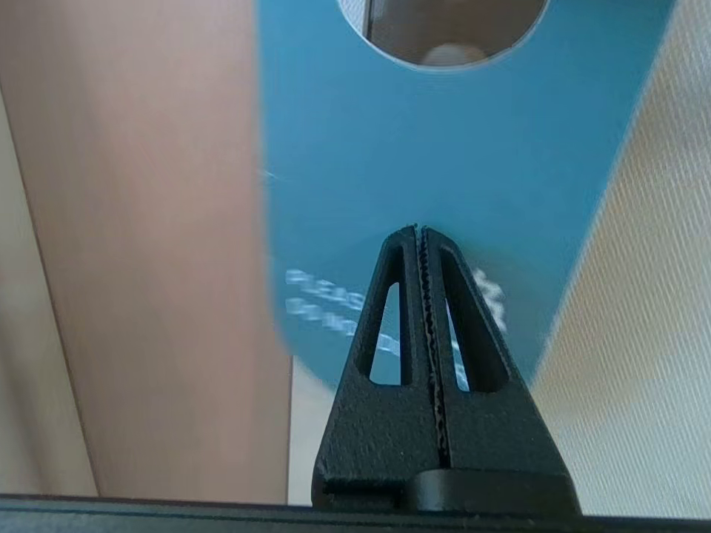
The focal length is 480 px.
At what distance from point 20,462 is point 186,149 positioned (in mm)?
379

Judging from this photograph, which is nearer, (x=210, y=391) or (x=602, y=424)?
(x=602, y=424)

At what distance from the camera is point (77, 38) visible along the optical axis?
1.012 feet

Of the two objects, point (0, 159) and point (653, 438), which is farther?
point (0, 159)

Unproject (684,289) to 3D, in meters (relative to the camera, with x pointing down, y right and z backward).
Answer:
(0.006, 0.087, -0.122)

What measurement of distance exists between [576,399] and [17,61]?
435mm

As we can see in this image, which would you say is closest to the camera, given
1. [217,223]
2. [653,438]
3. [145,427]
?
[653,438]

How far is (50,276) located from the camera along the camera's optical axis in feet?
1.546

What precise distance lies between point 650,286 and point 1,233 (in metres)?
0.486

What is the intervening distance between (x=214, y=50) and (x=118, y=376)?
339mm

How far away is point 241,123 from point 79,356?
0.370 metres

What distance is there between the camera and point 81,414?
21.51 inches

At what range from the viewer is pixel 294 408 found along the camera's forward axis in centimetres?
25.2

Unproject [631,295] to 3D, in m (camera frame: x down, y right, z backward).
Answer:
(0.008, 0.078, -0.131)

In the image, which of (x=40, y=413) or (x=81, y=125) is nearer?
(x=81, y=125)

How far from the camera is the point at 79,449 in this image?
55.8cm

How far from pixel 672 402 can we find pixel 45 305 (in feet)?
1.738

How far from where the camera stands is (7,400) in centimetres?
43.5

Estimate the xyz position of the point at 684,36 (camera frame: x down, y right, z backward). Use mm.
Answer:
(-53, 75, -105)

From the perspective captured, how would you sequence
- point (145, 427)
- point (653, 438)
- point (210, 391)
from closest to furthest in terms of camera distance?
point (653, 438), point (210, 391), point (145, 427)

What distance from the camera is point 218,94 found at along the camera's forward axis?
25.3 centimetres

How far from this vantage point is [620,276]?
0.132 metres

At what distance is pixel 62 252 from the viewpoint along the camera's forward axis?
1.431ft
